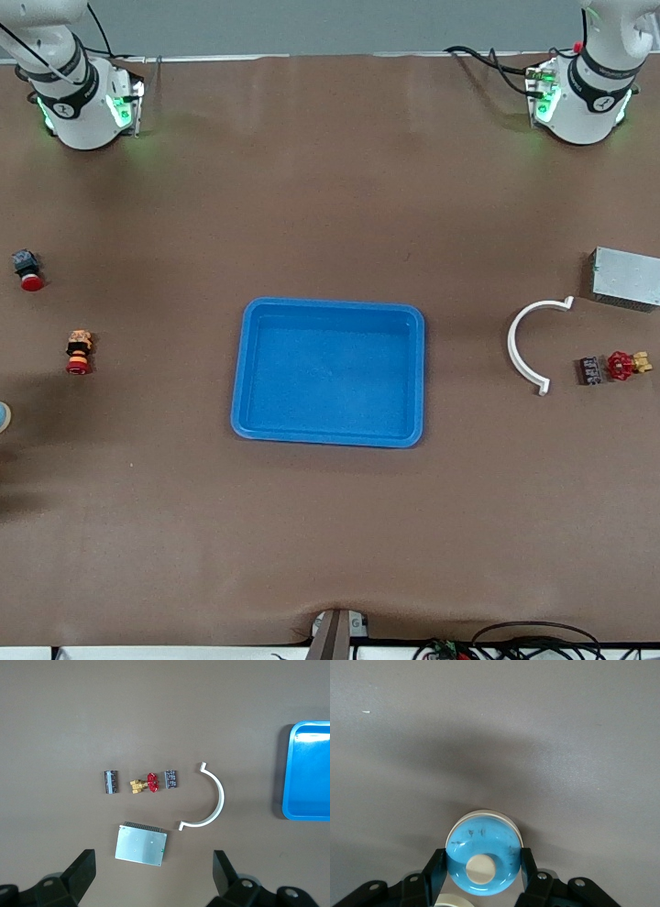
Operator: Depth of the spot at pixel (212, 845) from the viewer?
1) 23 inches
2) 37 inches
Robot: 1) 23 inches
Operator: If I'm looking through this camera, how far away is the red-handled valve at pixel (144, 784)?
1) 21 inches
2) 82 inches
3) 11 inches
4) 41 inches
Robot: 1) 21 inches
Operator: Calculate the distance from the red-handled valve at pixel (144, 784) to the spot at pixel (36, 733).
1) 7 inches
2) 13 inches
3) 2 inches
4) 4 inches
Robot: 2) 13 inches
